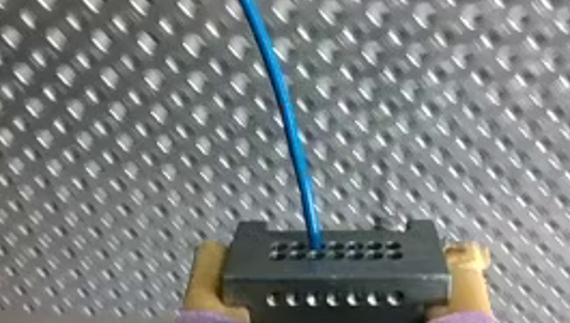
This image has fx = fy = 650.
> camera distance: pixel (358, 134) less than pixel (508, 18)? Yes or no?
no
> camera distance: pixel (358, 220) less than pixel (162, 46)? Yes or no?
no
> How far does the camera sit from pixel (132, 26)?
about 11.3 in
> How far from the camera would you say pixel (426, 33) is?
about 10.9 in
